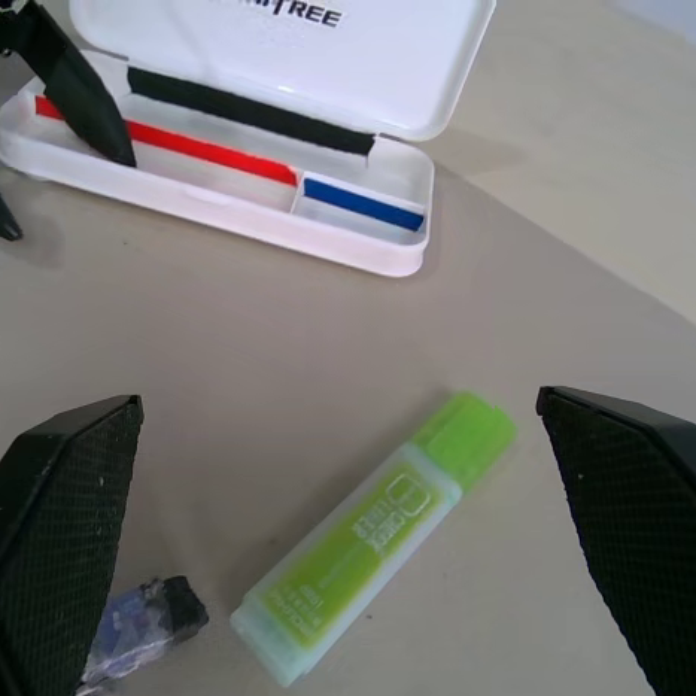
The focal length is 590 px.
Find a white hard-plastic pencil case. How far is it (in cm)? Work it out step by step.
Position in the image: (263, 108)
Edge pixels: (86, 39), (434, 136)
Span in pixels = sqrt((434 - 86)^2 + (136 - 39)^2) = 361 px
Physical span ≈ 17.0 cm
Distance from the camera = focal length * physical span / span in pixels = 590 * 17.0 / 361 = 27.8 cm
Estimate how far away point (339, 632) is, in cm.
15.0
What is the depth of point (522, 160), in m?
0.323
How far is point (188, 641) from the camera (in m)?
0.151
